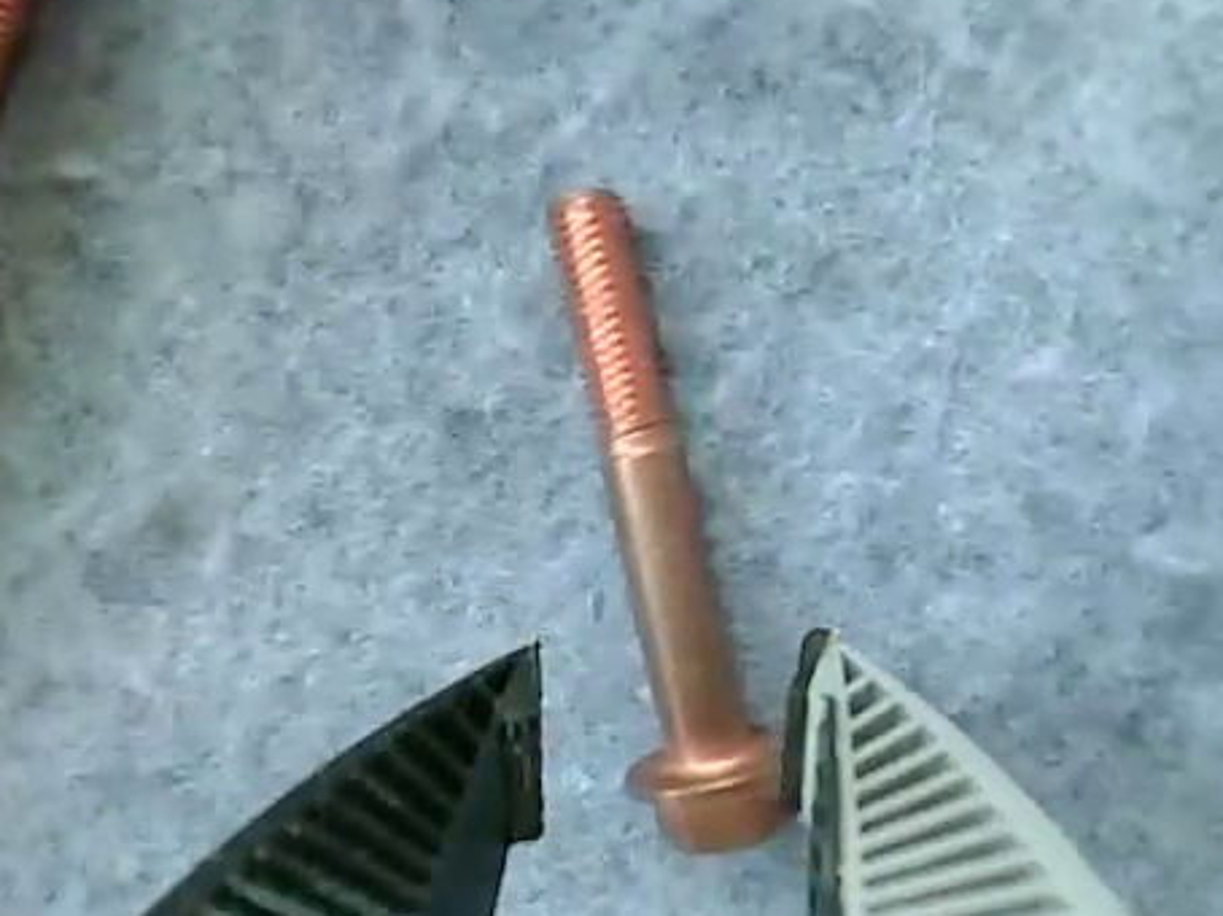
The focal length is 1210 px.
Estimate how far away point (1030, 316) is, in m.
0.14
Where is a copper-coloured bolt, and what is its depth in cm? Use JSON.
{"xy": [653, 526], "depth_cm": 13.6}
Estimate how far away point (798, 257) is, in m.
0.14
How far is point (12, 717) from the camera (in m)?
0.16
